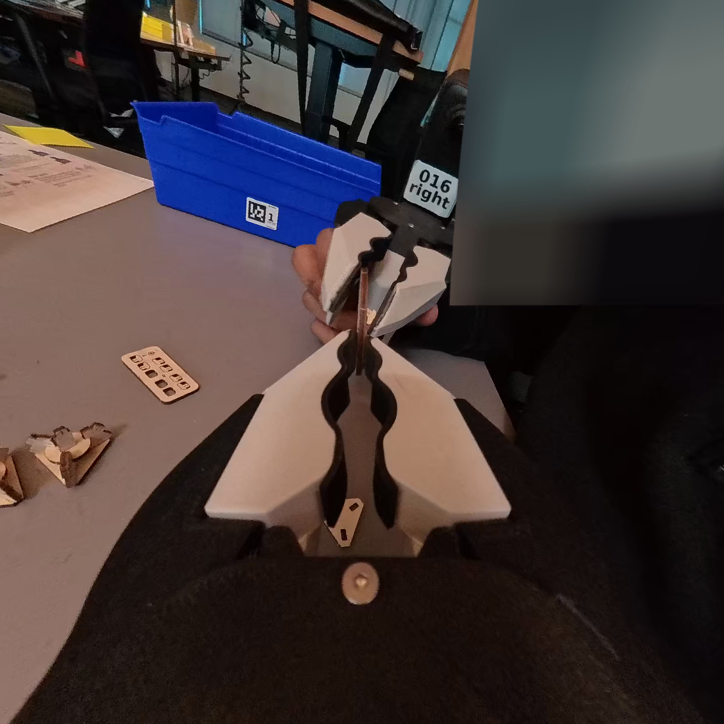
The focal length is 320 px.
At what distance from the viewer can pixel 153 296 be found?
283 mm

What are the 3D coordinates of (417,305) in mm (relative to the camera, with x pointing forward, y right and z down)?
(159, 28, -28)

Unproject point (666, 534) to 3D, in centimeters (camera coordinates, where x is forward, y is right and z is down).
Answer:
(16.8, 16.4, 9.3)

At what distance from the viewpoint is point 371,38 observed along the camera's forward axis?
119.1 cm

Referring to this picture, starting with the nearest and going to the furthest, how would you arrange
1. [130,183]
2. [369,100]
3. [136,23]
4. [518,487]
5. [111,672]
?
1. [111,672]
2. [518,487]
3. [130,183]
4. [369,100]
5. [136,23]

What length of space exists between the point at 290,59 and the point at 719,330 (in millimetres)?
6488

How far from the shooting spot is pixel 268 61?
185.10 inches

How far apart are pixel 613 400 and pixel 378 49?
156.3 centimetres

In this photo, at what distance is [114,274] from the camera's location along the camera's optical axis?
0.949 feet

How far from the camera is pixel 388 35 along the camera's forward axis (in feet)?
3.951

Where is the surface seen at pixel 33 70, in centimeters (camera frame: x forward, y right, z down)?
(158.9, -159.4, -141.6)

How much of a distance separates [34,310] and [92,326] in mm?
39

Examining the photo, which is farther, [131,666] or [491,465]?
[491,465]

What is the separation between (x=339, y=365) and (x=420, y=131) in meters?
2.017

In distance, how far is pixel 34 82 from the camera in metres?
1.565

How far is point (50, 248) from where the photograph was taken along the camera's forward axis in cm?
29.0

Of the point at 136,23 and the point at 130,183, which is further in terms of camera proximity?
the point at 136,23

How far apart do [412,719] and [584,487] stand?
229mm

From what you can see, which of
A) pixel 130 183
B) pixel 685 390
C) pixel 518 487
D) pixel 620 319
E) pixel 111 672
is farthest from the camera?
pixel 130 183

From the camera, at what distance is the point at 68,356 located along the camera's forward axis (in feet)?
0.702

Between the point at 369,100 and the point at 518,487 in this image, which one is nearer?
the point at 518,487

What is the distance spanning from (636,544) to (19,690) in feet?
0.931

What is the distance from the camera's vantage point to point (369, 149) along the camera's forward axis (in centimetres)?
187.7
